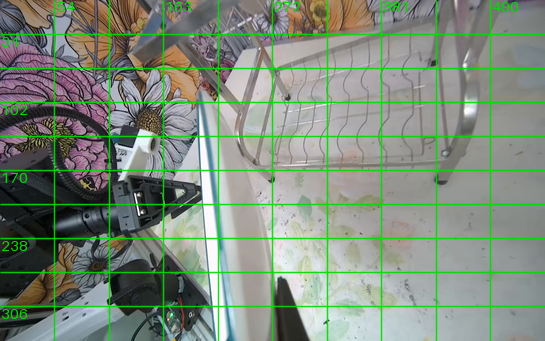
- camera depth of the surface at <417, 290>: 27.1 centimetres
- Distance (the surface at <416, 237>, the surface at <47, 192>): 49.5 centimetres
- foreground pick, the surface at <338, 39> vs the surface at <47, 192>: the surface at <47, 192>
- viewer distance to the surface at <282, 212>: 41.7 centimetres
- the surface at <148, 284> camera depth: 37.3 centimetres
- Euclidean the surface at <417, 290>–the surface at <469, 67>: 26.6 centimetres
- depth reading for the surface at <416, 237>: 29.1 centimetres
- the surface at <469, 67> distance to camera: 20.0 centimetres
